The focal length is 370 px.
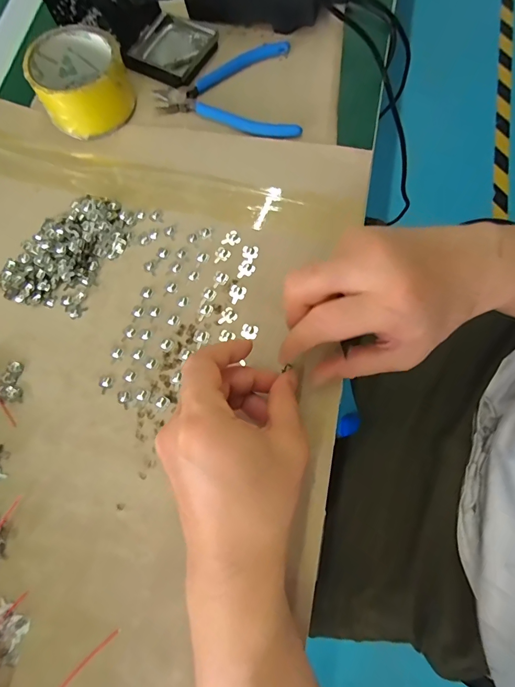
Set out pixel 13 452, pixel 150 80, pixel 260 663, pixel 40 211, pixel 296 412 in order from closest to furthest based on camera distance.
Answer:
1. pixel 260 663
2. pixel 296 412
3. pixel 13 452
4. pixel 40 211
5. pixel 150 80

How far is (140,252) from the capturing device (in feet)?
1.089

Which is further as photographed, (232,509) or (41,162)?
(41,162)

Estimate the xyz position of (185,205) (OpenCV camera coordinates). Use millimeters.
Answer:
(-66, -126, 342)

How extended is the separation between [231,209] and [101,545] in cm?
28.8

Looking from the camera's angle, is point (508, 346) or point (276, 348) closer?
point (276, 348)

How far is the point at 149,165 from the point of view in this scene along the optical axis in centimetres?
35.4

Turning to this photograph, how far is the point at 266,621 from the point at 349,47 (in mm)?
498

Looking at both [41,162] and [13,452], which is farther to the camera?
[41,162]

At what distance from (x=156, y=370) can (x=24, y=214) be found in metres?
0.201

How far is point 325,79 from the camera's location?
376 millimetres

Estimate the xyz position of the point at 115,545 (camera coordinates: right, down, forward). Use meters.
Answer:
(-0.100, 0.143, 0.265)

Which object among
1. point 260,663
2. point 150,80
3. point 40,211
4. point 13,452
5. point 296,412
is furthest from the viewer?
point 150,80

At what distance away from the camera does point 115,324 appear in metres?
0.314

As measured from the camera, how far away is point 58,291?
32.5 cm

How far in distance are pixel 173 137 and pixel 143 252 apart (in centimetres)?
12.5

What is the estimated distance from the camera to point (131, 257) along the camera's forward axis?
33.1cm

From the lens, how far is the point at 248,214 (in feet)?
1.096

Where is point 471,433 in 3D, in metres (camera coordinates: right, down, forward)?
(0.227, 0.095, 0.397)

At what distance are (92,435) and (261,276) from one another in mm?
186

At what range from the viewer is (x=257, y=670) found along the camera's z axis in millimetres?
176

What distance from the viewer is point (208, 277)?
0.320 metres

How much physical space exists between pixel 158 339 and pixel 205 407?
127 millimetres
